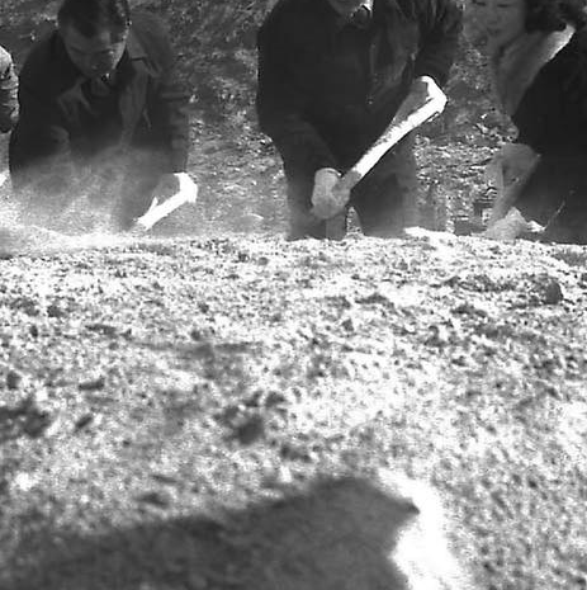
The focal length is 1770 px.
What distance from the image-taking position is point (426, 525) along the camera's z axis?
2.64m

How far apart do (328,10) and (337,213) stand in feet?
1.82

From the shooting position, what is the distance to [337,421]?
2.80m

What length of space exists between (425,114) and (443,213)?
2.11m

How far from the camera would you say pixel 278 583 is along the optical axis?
2.45 meters

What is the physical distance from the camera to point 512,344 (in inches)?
126

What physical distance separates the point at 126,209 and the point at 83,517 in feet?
8.46

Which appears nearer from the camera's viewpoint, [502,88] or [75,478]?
[75,478]

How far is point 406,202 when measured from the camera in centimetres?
493

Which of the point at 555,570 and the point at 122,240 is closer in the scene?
the point at 555,570

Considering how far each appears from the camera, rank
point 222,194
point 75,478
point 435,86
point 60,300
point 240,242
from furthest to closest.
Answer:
point 222,194 > point 435,86 > point 240,242 > point 60,300 > point 75,478

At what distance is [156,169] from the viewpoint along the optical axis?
498 centimetres

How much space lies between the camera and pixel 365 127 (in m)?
4.79

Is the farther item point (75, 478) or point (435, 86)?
point (435, 86)

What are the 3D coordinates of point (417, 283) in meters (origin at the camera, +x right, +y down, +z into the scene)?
(0.25, -0.02, 3.51)

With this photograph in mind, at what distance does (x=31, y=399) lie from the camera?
2.85 meters

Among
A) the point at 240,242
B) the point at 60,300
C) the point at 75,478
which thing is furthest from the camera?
the point at 240,242

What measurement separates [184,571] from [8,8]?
632 inches

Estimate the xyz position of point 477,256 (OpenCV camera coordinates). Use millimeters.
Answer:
(398, -83, 3827)

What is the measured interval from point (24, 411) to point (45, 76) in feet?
7.10

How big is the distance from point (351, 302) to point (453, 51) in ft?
5.85

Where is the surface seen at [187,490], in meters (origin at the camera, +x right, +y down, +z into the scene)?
(-0.16, 0.28, 2.59)

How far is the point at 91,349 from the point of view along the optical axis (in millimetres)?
3062
